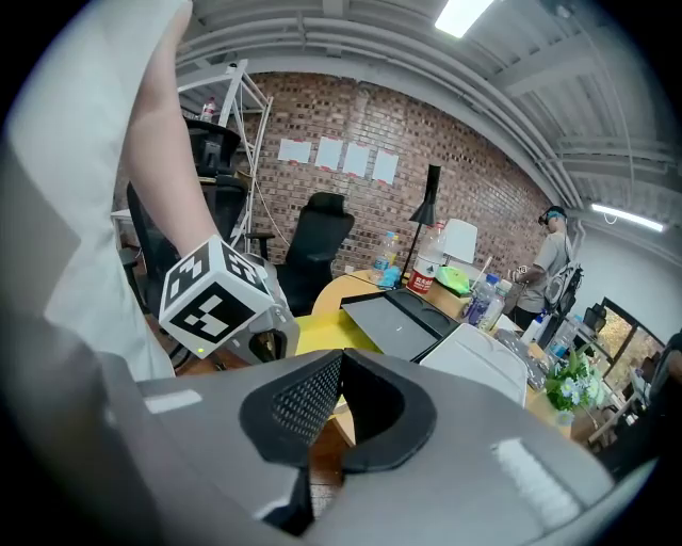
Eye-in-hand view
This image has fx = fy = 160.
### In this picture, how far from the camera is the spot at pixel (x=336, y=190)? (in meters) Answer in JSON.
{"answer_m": 1.473}

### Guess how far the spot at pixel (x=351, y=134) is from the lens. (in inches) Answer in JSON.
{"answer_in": 49.6}

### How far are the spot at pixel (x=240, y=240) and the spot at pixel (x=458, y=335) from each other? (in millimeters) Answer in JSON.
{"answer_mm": 1864}

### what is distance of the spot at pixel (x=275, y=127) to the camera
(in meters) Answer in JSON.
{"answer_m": 1.192}

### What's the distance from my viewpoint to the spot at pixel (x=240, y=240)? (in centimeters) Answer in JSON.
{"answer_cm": 151.3}

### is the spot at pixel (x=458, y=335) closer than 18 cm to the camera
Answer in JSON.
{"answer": false}

